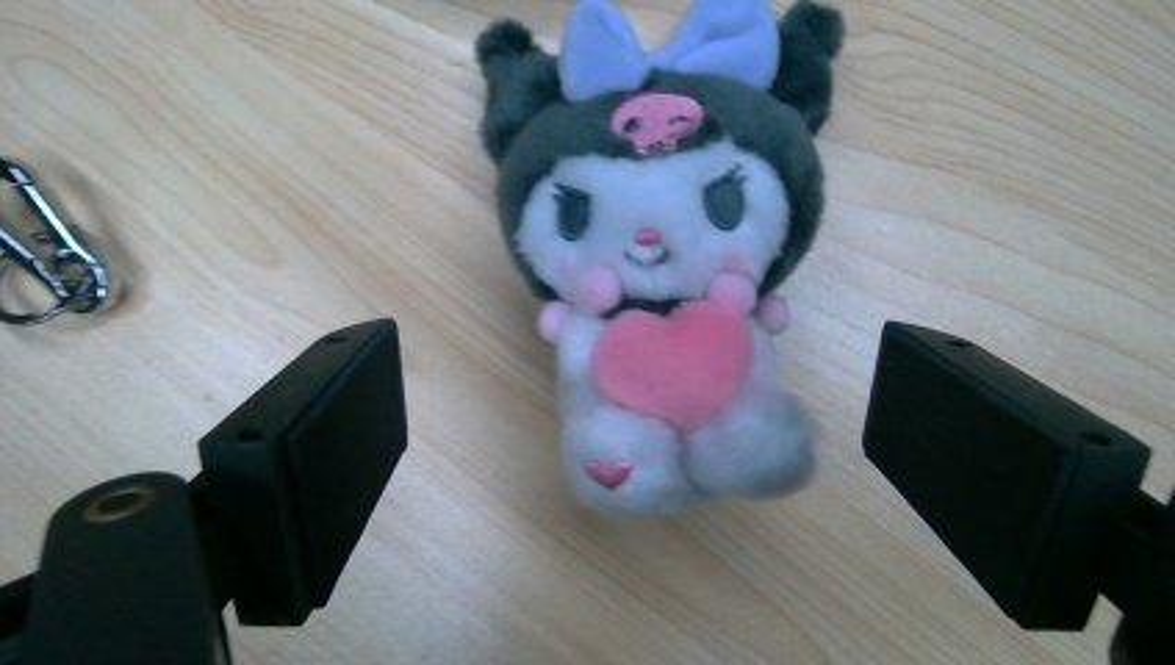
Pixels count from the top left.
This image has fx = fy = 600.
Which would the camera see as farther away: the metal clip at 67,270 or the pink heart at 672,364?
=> the metal clip
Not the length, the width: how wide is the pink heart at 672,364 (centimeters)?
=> approximately 2.7 centimeters
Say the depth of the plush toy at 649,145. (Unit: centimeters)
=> approximately 12.5 centimeters
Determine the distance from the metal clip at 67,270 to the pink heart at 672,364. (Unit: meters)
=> approximately 0.165 meters
